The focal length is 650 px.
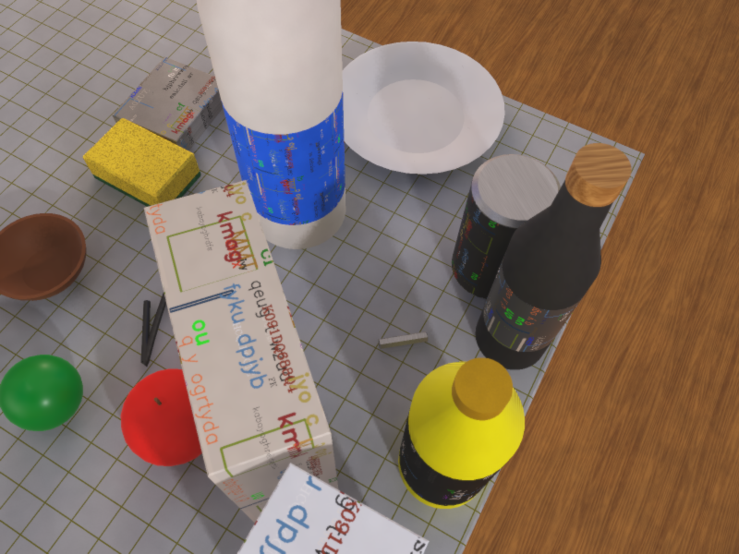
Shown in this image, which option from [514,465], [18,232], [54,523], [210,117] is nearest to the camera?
[54,523]

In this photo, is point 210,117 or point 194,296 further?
point 210,117

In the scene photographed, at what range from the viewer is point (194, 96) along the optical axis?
631 millimetres

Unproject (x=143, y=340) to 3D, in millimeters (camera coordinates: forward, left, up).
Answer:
(532, 186, -52)

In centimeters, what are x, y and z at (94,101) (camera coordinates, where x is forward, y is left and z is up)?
(66.0, 28.0, 18.0)

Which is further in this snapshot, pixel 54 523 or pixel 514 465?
pixel 514 465

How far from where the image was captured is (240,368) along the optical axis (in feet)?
1.03

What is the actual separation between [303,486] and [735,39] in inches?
84.44

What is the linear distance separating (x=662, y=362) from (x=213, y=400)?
135.3 centimetres

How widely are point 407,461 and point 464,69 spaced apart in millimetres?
419

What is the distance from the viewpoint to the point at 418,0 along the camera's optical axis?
198.7cm

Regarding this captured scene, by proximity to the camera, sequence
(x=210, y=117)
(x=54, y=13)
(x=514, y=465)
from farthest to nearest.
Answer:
(x=514, y=465)
(x=54, y=13)
(x=210, y=117)

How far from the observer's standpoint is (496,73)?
1848 mm

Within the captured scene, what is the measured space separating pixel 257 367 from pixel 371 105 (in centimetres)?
41.2

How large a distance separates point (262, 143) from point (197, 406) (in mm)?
217

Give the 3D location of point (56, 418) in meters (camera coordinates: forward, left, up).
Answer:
(0.472, 0.228, -0.103)

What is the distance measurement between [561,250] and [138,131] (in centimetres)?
41.1

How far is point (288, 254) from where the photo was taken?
1.901 ft

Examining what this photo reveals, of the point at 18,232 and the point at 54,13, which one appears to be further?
the point at 54,13

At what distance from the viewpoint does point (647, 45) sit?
1912 mm

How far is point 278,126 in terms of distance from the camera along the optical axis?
43.8 centimetres

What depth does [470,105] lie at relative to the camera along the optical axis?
2.154 ft

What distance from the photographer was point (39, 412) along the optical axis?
462mm
